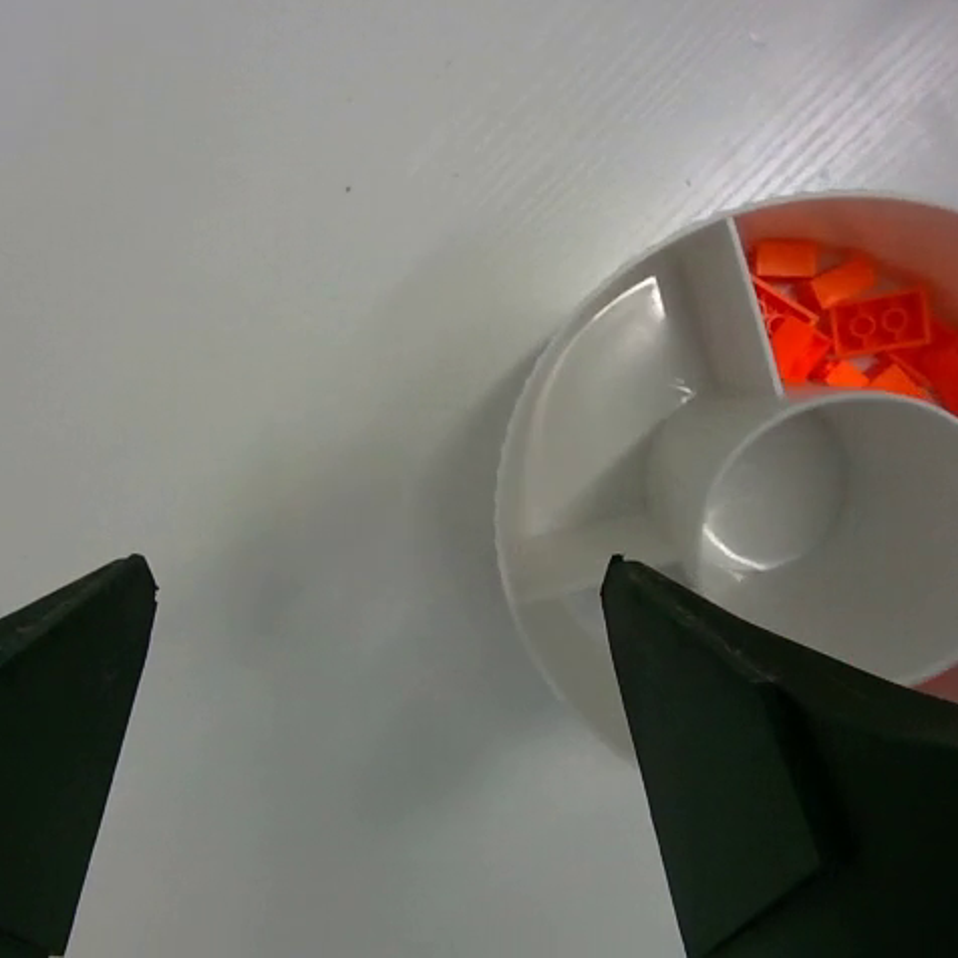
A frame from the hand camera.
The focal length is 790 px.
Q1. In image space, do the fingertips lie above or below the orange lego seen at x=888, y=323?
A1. below

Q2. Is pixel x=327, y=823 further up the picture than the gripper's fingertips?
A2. no

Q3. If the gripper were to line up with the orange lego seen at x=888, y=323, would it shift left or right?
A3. right

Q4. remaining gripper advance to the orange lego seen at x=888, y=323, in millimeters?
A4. 90

